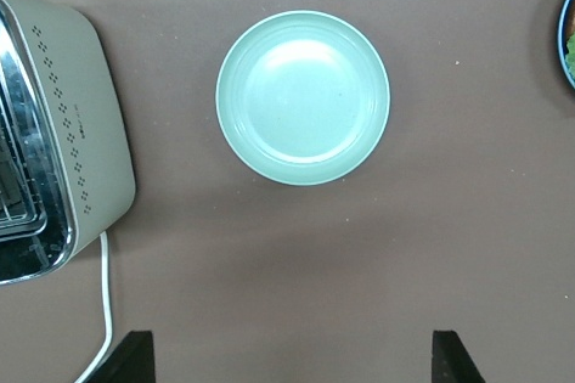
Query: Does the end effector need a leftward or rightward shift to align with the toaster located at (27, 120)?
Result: I'd say left.
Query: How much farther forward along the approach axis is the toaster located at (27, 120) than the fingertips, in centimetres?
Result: Roughly 21.1 cm ahead of the tips.
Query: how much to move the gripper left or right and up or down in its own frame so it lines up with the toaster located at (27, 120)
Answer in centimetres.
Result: Shift 22.4 cm to the left and 7.6 cm up.
